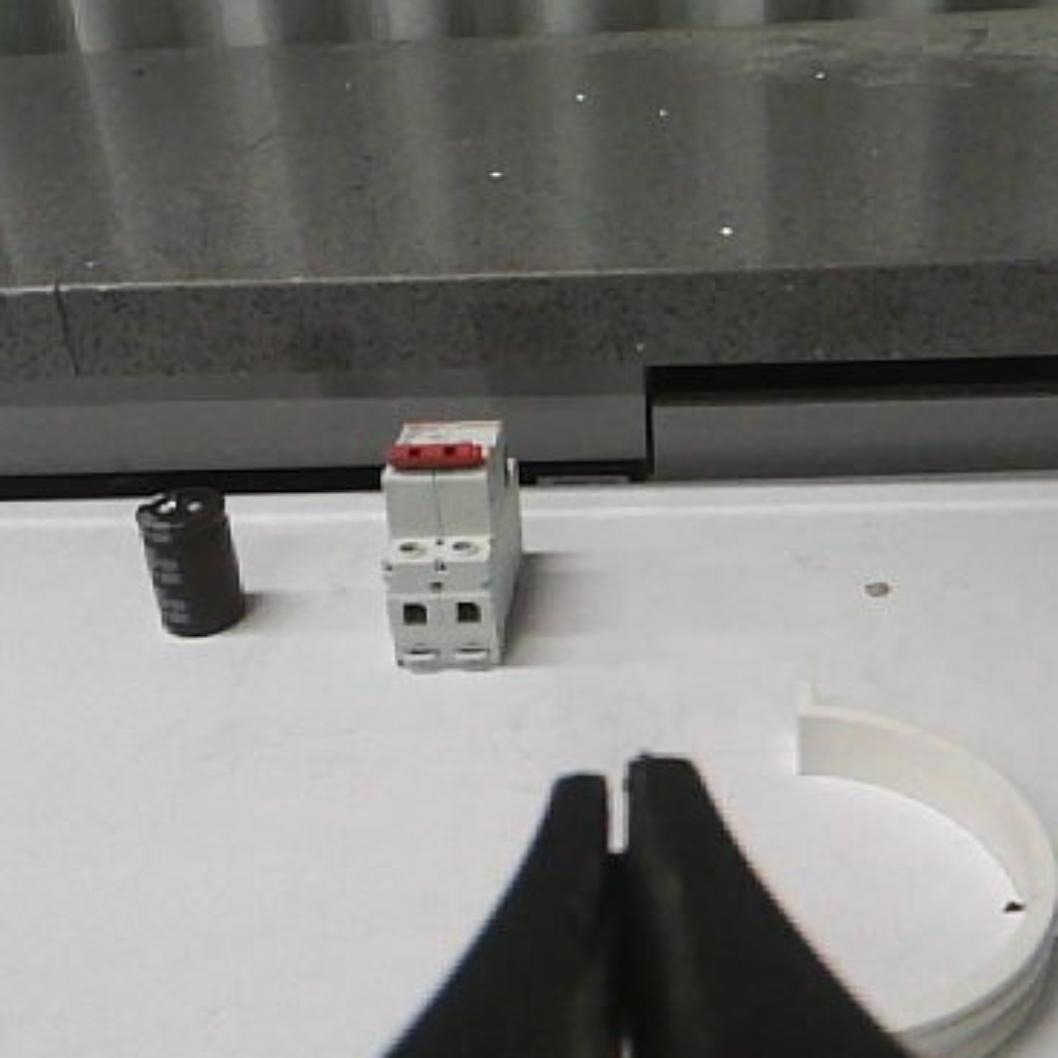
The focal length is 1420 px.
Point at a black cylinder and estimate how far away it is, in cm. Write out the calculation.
Pixel: (183, 523)
Edges: (175, 490), (210, 633)
Size in the image = sqrt((210 - 175)^2 + (633 - 490)^2) = 147 px
Actual size ≈ 5.2 cm
Distance from the camera = focal length * actual size / size in the image = 1420 * 5.2 / 147 = 50.2 cm
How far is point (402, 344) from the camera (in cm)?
55.9
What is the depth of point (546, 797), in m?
0.416
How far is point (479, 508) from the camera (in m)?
0.467
